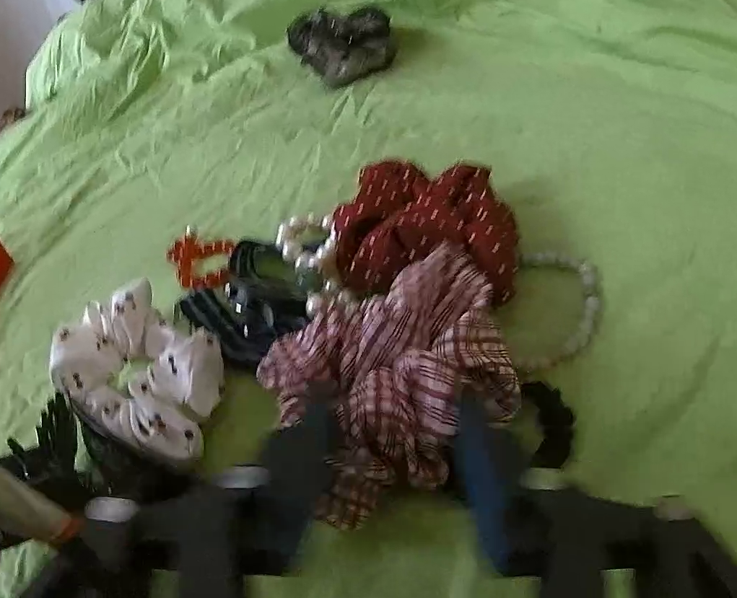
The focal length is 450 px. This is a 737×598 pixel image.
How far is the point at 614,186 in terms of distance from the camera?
19.7 centimetres

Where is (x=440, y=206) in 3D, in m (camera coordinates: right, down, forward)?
(0.029, -0.037, 0.173)

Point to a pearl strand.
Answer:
(590, 301)

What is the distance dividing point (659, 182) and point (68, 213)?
454 millimetres

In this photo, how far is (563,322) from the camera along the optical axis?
0.16m

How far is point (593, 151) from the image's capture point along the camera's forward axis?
0.715 feet

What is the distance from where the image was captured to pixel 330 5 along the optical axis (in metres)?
0.40

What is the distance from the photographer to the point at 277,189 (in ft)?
0.87

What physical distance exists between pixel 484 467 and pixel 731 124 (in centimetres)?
28.3

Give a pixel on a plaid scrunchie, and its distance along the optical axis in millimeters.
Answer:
(397, 351), 135 millimeters

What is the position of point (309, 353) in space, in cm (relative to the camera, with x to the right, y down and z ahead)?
(-1.9, 1.8, 14.2)

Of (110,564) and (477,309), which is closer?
(110,564)

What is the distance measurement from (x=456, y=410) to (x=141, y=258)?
227mm

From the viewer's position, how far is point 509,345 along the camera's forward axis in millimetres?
162

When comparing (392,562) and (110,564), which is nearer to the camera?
(110,564)

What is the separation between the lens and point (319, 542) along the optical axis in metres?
0.13

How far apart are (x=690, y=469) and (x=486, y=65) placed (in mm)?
321

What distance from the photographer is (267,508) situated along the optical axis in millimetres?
74

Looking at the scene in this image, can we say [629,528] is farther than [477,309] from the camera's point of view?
No
